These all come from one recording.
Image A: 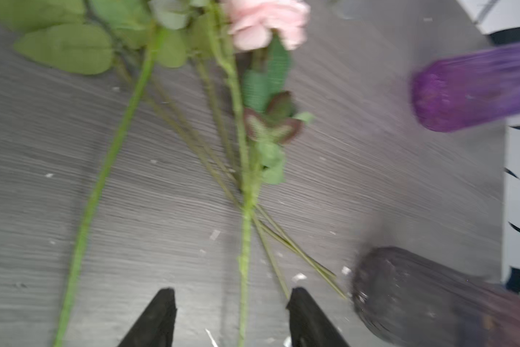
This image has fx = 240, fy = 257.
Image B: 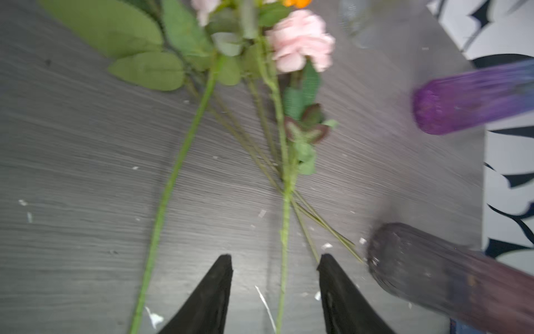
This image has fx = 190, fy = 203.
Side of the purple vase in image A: right.
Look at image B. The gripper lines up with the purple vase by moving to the right.
